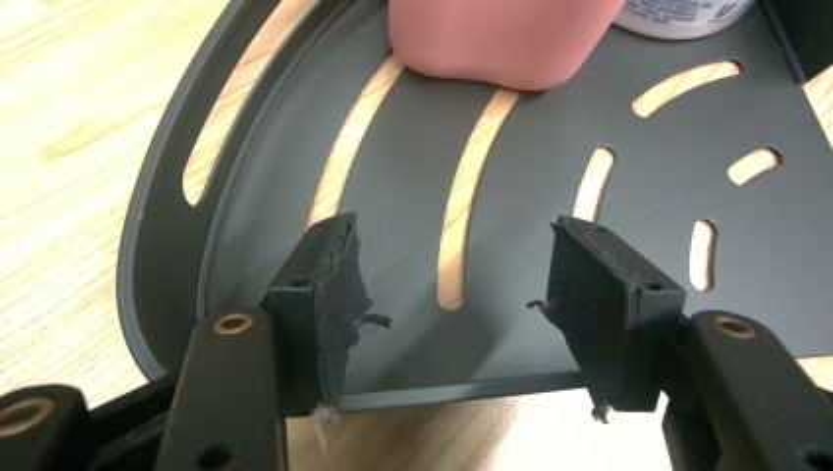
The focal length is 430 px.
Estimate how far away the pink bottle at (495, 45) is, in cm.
13.4
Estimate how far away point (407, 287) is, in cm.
12.4
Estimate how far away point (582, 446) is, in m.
0.115
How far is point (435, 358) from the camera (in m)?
0.118
